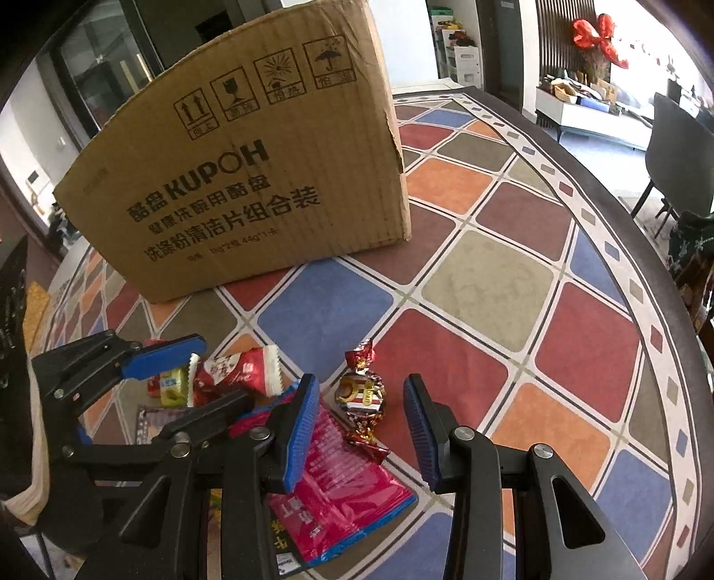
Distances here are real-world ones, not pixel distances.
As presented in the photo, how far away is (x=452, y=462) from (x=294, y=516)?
0.070 meters

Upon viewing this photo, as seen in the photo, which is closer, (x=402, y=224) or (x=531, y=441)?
(x=531, y=441)

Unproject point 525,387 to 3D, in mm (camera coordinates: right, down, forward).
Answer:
(81, 39, 115)

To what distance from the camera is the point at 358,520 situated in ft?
0.286

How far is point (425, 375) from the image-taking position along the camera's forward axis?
0.430 ft

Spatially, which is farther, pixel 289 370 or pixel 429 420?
pixel 289 370

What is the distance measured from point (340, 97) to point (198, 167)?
7.8 cm

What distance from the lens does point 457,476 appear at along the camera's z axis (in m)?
0.064

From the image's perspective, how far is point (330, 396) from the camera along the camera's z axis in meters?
0.135

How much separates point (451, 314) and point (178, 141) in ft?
0.557

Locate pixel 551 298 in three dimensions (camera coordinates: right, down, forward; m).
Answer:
(0.112, -0.005, 0.134)

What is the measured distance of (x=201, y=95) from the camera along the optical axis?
77 mm

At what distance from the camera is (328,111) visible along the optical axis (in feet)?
0.316

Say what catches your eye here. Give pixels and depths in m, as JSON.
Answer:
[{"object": "tall cardboard box", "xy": [250, 178], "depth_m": 0.121}, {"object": "checked tablecloth", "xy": [491, 276], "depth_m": 0.152}, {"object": "foil-wrapped candy", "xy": [362, 395], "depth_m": 0.118}, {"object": "pink packet", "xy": [347, 482], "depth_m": 0.097}]

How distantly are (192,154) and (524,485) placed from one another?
19.0 centimetres

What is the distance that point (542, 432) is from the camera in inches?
3.95

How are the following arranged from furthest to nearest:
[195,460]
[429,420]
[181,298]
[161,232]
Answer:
[181,298] > [161,232] > [429,420] > [195,460]

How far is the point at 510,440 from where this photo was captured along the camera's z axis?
104 mm
